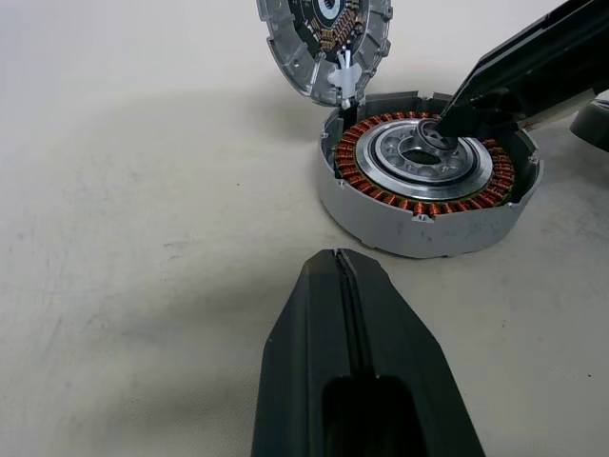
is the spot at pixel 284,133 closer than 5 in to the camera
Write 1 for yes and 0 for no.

0

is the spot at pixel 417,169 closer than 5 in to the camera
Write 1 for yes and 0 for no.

0

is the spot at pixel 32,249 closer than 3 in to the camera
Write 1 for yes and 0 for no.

0

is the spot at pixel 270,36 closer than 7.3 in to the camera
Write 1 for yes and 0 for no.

1

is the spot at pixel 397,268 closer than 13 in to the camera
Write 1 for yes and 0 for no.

1

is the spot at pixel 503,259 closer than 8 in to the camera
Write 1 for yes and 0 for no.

1

